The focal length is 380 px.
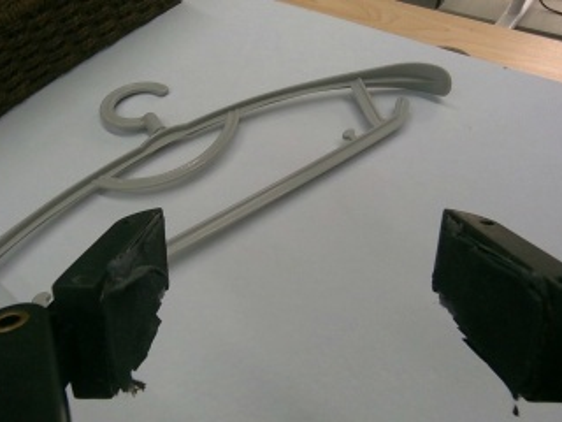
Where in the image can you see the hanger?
(248, 150)

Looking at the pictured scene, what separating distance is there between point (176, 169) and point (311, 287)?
0.133 metres

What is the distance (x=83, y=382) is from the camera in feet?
0.225

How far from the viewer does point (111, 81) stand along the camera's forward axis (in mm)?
350

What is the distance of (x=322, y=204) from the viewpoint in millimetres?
262

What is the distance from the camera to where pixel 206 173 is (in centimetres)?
28.1

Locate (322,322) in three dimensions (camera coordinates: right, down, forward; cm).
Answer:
(2.3, 6.3, 21.6)

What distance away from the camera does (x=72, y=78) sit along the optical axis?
355 mm

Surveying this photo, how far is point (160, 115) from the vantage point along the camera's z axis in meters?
0.321

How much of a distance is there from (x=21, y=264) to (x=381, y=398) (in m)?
0.233

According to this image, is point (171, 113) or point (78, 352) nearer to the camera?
point (78, 352)

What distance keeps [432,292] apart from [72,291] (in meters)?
0.206

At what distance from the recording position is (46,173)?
0.943ft

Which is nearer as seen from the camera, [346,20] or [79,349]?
[79,349]

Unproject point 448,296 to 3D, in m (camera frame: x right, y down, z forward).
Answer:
(0.040, 0.020, 0.093)

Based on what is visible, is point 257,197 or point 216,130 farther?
point 216,130

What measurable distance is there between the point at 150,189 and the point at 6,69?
6.93 inches

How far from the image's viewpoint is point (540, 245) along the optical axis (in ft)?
0.788
